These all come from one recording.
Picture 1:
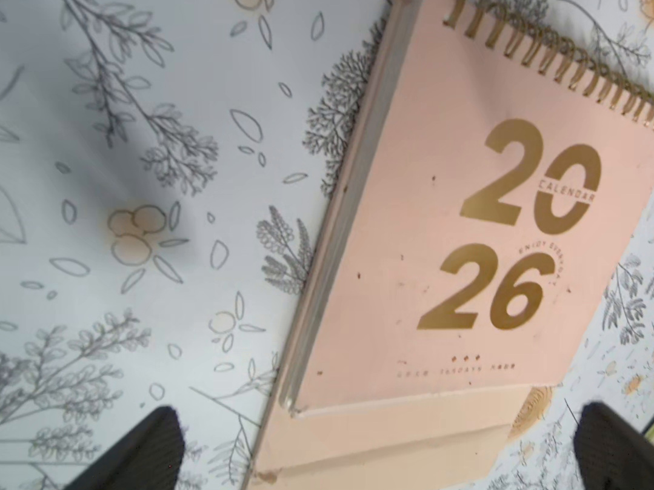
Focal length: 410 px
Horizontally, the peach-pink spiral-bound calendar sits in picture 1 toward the right.
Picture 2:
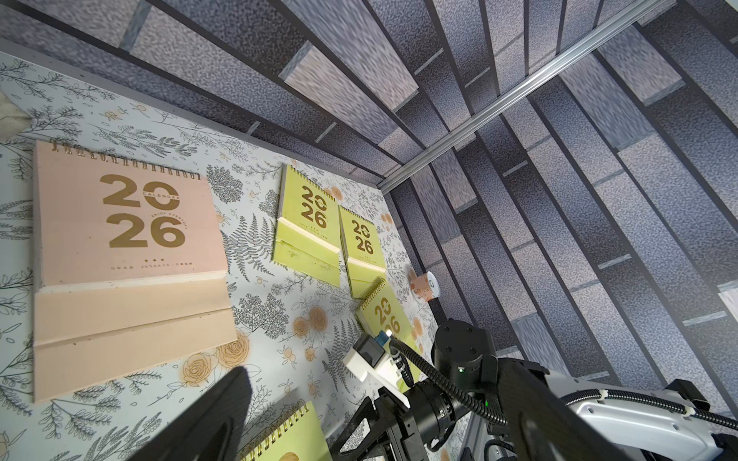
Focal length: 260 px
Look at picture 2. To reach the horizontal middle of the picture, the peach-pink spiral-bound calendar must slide right.
